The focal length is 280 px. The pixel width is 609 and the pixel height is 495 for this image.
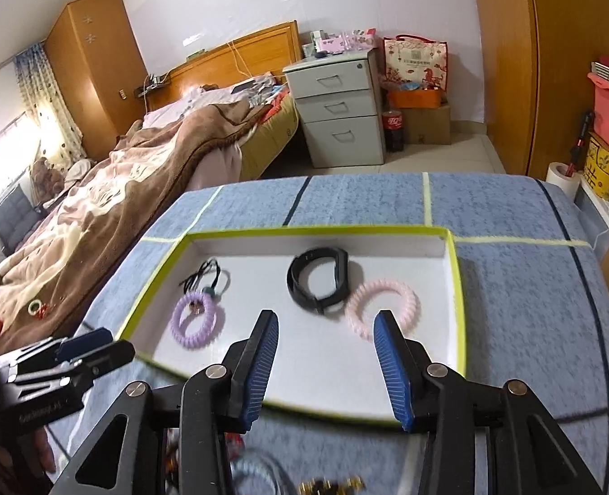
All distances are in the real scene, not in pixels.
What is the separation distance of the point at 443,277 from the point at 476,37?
1.62 m

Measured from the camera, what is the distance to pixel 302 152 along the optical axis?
1576 mm

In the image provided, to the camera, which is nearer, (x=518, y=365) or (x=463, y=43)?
(x=518, y=365)

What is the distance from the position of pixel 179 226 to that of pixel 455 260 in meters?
0.36

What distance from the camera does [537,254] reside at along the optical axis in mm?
186

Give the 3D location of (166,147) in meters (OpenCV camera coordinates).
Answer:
(-0.641, -0.455, 1.108)

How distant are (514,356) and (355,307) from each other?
12.6 centimetres

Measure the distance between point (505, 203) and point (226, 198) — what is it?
369mm

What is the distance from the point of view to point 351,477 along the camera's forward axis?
12.2cm

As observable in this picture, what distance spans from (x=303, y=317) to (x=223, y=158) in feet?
2.57

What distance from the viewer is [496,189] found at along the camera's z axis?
259mm

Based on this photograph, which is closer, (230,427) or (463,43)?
(230,427)

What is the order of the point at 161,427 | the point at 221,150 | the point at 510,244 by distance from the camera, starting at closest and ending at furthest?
1. the point at 161,427
2. the point at 510,244
3. the point at 221,150

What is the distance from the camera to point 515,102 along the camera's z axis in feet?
2.36

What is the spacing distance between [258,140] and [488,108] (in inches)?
48.78

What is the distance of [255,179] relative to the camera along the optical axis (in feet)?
3.45

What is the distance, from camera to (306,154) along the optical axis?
1.56 m

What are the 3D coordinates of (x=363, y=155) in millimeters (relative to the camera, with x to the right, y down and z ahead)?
(291, -467, 1328)

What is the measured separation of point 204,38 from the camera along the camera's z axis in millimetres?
1481

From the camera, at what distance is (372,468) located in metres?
0.12

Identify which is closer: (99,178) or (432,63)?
(432,63)

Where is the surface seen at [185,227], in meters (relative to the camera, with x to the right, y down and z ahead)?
(-0.174, -0.029, 0.380)

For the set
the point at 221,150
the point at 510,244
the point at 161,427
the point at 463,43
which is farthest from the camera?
the point at 463,43
